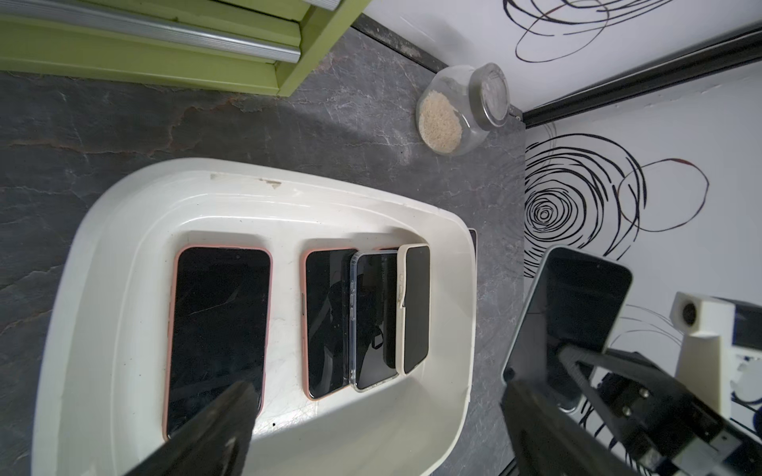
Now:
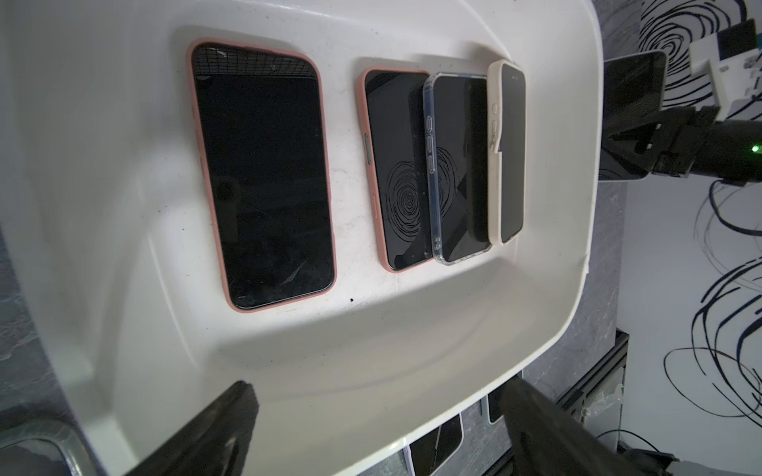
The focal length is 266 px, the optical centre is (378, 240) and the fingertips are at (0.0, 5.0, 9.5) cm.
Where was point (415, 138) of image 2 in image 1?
[342, 294]
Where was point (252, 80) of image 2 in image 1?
[220, 265]
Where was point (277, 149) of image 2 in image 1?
[230, 311]
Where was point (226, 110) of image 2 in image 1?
[196, 288]
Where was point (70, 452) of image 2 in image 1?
out of view
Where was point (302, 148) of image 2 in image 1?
[249, 309]
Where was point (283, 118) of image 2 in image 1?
[239, 289]
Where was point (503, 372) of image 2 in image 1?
out of view
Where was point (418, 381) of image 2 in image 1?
out of view
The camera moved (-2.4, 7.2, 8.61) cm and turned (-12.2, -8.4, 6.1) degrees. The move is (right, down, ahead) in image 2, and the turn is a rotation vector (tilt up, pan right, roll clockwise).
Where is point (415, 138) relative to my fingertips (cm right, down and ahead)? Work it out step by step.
Match in image 1: (342, 294)
Lens distortion: small, but non-square pixels can throw off triangulation
Depth by eye ≈ 21.6 cm
Right of the camera ≈ 3.0 cm
Down from the camera ≈ -7.7 cm
Offset = (right, down, depth) − fingertips = (3.0, -7.7, 21.6) − (0.0, 5.0, 9.5) = (3.0, -12.7, 12.1) cm
Would closing now pinch that exact spot? no
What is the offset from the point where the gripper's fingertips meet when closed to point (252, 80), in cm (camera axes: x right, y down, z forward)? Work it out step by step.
Match in image 1: (220, 265)
Lens distortion: small, but non-square pixels can throw off triangulation
Depth by eye ≈ 15.8 cm
Right of the camera ≈ -7.5 cm
Down from the camera ≈ -8.9 cm
Offset = (right, down, depth) − fingertips = (-7.5, -8.9, 15.8) − (0.0, 5.0, 9.5) = (-7.5, -13.9, 6.3) cm
Would closing now pinch that exact spot? no
